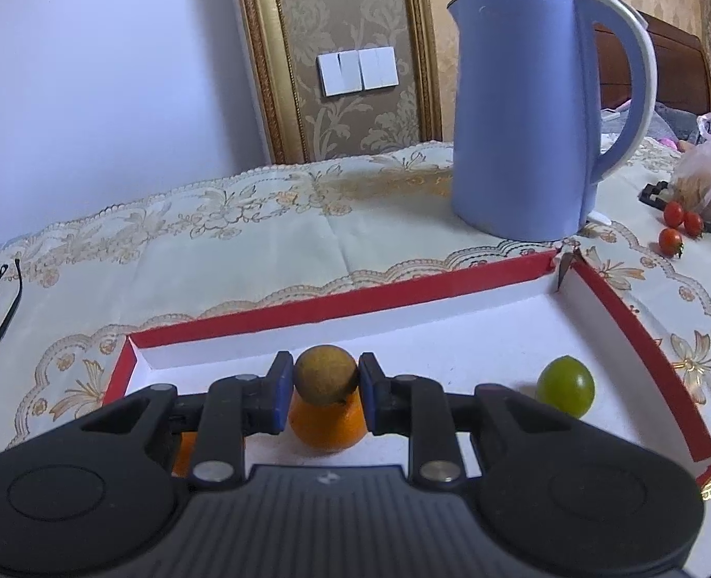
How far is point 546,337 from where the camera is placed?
23.4 cm

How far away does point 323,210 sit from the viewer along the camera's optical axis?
41.2 centimetres

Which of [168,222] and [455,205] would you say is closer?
[455,205]

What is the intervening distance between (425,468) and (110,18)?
889 millimetres

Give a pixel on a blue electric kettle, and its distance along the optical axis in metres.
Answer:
(536, 109), 0.263 metres

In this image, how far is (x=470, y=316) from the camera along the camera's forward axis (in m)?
0.256

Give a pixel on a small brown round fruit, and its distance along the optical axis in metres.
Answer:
(325, 373), 0.134 metres

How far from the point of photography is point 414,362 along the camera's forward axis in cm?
23.3

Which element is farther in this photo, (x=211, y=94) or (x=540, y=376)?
(x=211, y=94)

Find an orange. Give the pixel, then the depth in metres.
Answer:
(328, 428), 0.174 metres

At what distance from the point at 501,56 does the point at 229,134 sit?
2.182 feet

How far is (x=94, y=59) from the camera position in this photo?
0.552 metres

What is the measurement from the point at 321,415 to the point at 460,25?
1.068ft

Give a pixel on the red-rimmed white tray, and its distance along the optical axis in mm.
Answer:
(614,317), 208 mm

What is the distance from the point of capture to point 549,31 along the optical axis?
8.78 inches

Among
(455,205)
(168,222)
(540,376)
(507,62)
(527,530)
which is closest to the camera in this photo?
(527,530)

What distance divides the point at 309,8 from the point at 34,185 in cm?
71.4

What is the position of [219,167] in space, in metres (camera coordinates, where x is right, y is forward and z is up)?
(-0.302, 0.797, 0.269)

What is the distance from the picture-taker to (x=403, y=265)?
0.319m

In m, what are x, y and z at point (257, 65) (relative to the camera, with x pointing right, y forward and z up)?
(-0.179, 0.626, 0.422)

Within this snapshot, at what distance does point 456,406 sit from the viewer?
9.6 centimetres
